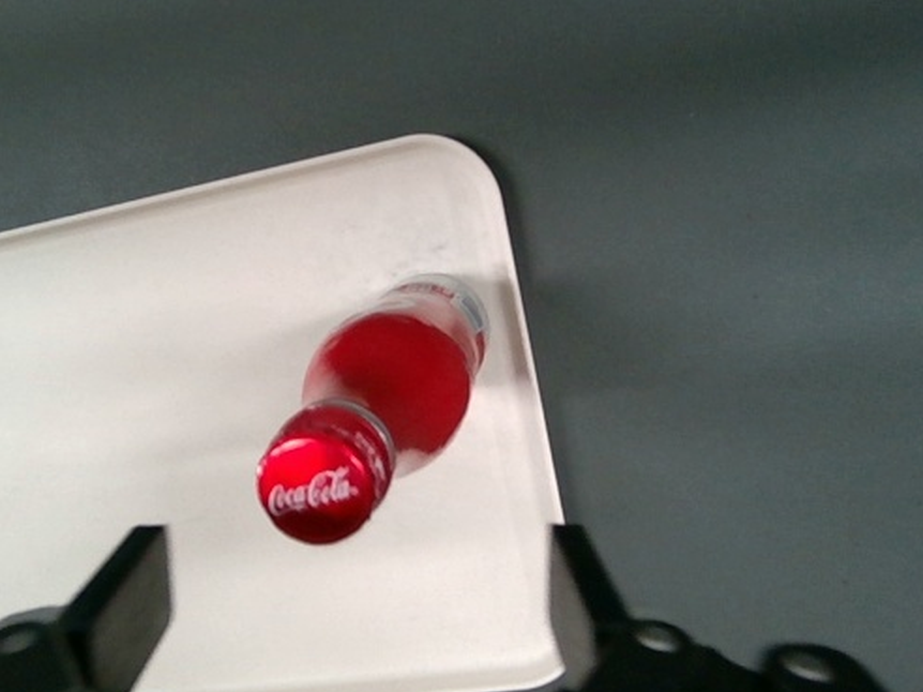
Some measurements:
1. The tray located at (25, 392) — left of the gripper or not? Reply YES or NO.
YES.
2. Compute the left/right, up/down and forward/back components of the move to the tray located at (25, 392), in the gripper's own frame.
Left by 7.0 in, then down by 0.8 in, then forward by 8.2 in.
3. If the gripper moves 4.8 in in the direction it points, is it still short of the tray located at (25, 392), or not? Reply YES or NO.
YES.
